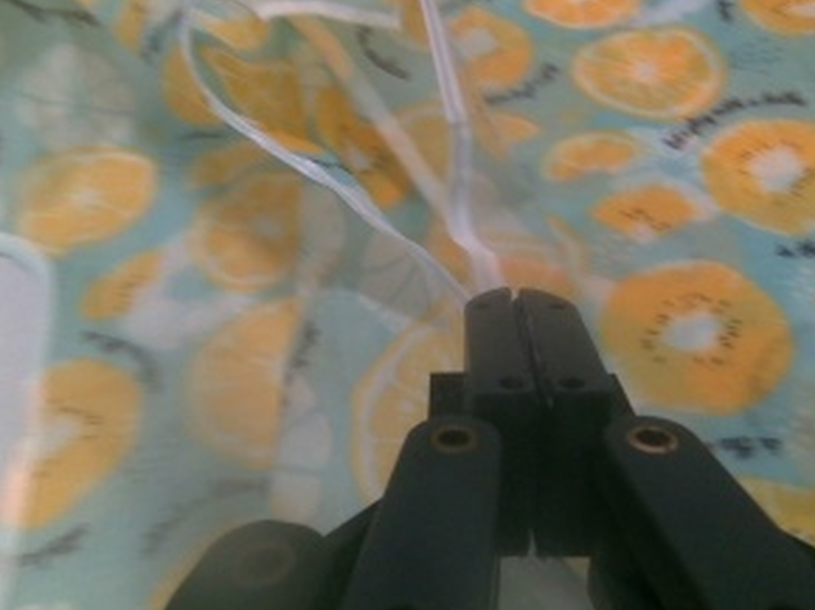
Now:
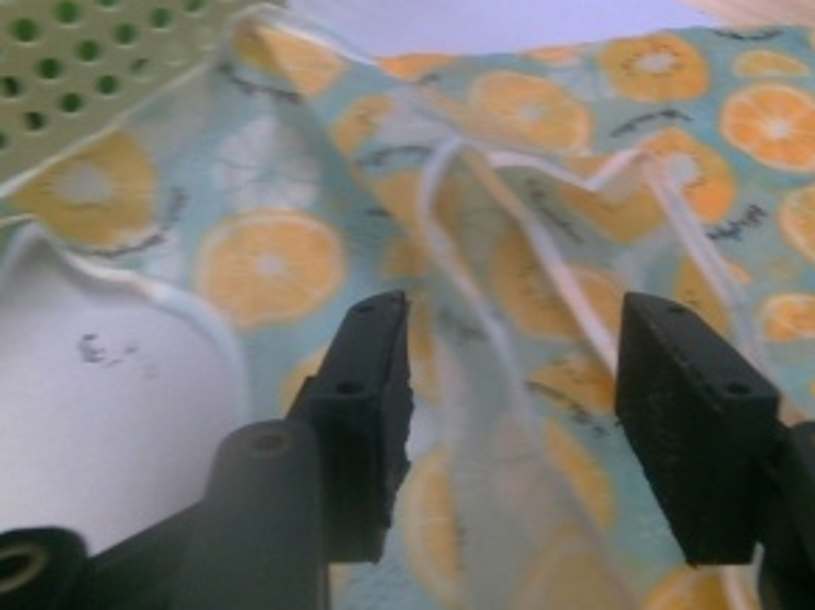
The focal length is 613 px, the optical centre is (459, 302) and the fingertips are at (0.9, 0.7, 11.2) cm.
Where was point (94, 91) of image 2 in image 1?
out of view
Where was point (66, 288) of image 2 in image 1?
out of view
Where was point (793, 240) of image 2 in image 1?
[585, 88]
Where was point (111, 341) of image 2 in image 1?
out of view
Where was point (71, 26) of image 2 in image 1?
out of view
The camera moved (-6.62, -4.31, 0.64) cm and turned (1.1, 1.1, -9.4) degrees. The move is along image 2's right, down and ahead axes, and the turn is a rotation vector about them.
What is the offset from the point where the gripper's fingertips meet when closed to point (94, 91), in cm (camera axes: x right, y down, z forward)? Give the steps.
In image 1: out of view, so can't triangulate
Depth: about 23.5 cm
Right of the camera: about -14.2 cm
Down from the camera: about -8.2 cm
Offset = (right, down, depth) - fingertips = (-14.2, -8.2, 23.5) - (0.9, 0.7, 11.2) = (-15.1, -8.9, 12.3) cm
Between the fingers? no
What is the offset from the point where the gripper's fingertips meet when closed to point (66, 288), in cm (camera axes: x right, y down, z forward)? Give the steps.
In image 1: out of view, so can't triangulate
Depth: about 21.1 cm
Right of the camera: about -13.7 cm
Down from the camera: about -0.5 cm
Offset = (right, down, depth) - fingertips = (-13.7, -0.5, 21.1) - (0.9, 0.7, 11.2) = (-14.6, -1.2, 9.9) cm
Between the fingers? no
